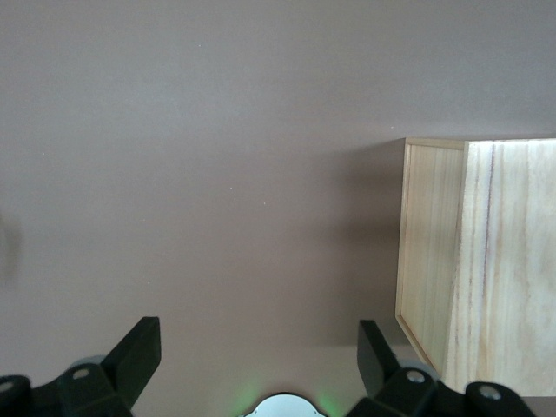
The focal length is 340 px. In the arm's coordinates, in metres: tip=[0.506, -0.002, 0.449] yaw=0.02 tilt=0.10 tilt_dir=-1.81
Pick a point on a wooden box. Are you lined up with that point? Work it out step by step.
Wooden box: pixel (475, 300)
Going straight down, the gripper lands at: (281, 199)
Offset right in the image ~ 0.248 m
Offset up in the image ~ -0.102 m
Image right, in the arm's axes = (cos(yaw), sin(yaw)) = (cos(0.02), sin(0.02)) = (1.000, 0.020)
Image up, in the arm's axes = (-sin(yaw), cos(yaw)) = (-0.020, 1.000)
Move = offset right * image right + offset up * image up = 0.248 * (1.000, 0.020) + (-0.102) * (-0.020, 1.000) = (0.250, -0.097) m
New position = tip + move = (0.506, -0.002) + (0.250, -0.097) = (0.756, -0.099) m
Length of the move = sqrt(0.250**2 + (-0.097)**2) = 0.268 m
Lined up (within 0.02 m)? 0.268 >= 0.02, so no
